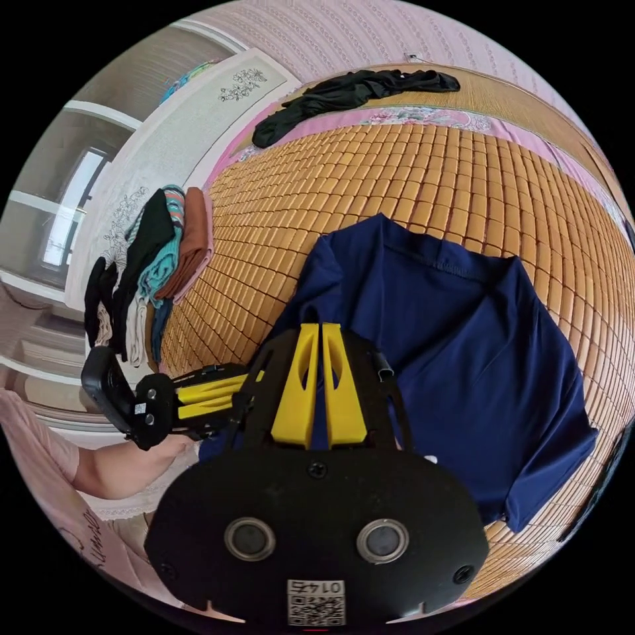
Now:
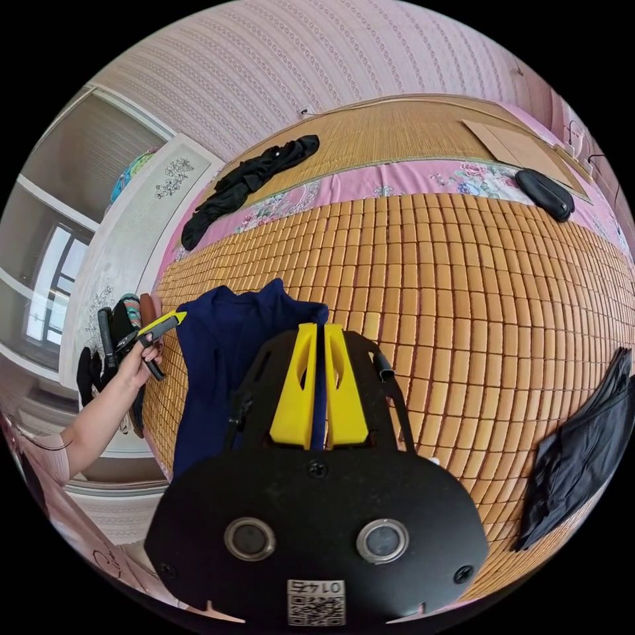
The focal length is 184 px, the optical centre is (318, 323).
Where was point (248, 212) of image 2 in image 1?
[377, 112]
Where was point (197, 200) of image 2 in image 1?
[269, 109]
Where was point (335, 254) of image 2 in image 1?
[545, 196]
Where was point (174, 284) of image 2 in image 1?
[236, 182]
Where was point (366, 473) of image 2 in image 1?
on the gripper
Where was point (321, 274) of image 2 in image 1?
[537, 208]
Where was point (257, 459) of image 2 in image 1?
on the gripper
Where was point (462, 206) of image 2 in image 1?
out of view
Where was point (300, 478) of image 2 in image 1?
on the gripper
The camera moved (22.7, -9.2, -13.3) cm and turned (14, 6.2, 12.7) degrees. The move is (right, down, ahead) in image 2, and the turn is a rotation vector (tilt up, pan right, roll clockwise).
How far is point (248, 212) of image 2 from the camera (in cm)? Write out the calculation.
Match in image 1: (377, 112)
Lens distortion: too large to triangulate
Estimated depth ~ 50.4 cm
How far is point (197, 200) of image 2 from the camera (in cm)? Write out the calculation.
Match in image 1: (269, 109)
Lens distortion: too large to triangulate
Estimated depth ~ 90.0 cm
